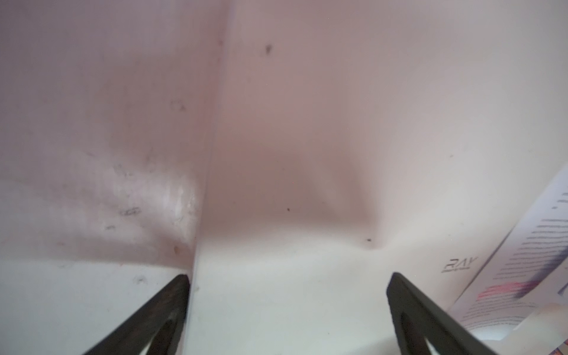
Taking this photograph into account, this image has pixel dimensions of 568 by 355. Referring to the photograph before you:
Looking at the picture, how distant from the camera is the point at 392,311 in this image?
0.301 ft

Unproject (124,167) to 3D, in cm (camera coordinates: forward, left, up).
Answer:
(7.3, 5.9, 0.2)

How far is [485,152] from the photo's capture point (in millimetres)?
103

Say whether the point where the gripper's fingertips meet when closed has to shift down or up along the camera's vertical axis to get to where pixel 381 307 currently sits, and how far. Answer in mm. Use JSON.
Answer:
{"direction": "down", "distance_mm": 51}

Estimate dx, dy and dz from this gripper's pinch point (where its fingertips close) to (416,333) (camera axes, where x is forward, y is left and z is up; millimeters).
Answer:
(-14, -53, -9)

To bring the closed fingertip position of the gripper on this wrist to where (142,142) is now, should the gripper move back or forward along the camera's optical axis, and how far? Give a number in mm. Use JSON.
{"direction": "back", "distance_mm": 23}

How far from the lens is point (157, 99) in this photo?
66 mm

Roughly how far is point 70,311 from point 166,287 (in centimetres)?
5.6

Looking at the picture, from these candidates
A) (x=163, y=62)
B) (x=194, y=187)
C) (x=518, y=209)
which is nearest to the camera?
(x=163, y=62)

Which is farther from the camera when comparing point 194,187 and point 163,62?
point 194,187

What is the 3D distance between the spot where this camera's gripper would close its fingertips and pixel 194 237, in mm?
48

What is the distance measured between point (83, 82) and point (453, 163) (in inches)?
6.08

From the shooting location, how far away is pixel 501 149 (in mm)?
105

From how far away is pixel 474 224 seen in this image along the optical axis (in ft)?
0.45

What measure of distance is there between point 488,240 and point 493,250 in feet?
0.08

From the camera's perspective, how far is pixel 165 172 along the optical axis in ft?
0.25

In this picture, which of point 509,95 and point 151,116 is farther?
point 509,95

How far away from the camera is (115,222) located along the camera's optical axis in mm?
81

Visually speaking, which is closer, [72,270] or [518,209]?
[72,270]

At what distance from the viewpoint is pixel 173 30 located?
0.06m

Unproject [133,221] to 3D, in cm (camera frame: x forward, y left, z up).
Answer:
(8.3, 6.3, -1.8)

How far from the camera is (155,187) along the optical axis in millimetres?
79

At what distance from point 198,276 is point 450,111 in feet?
0.46

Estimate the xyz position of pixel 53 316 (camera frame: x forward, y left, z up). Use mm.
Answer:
(92, 108, -62)

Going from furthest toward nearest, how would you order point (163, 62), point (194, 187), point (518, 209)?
point (518, 209) > point (194, 187) > point (163, 62)

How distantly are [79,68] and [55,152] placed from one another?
2.8 cm

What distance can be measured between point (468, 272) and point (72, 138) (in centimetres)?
27.2
